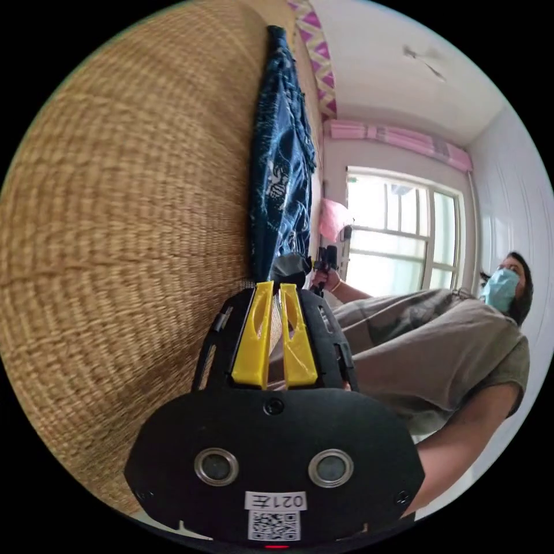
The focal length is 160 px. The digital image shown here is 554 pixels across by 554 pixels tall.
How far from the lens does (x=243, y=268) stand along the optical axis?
7.12 inches

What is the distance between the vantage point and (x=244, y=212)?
170mm

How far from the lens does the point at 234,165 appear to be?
0.141 metres
